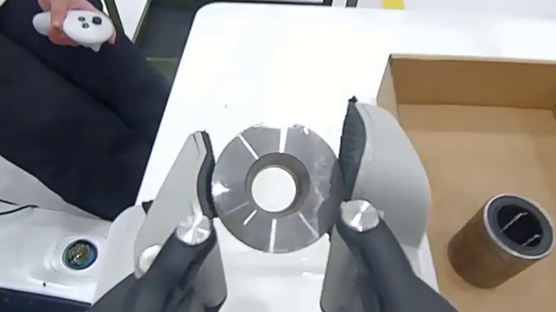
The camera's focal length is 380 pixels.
### So how long's the cylindrical bearing at [491, 247], in centimetres?
8.2 cm.

### Width of the cylindrical bearing at [491, 247] greater than 10 cm? Yes or no?
No.

### distance from camera to the cylindrical bearing at [491, 247], in centimetres?
26.1 cm.

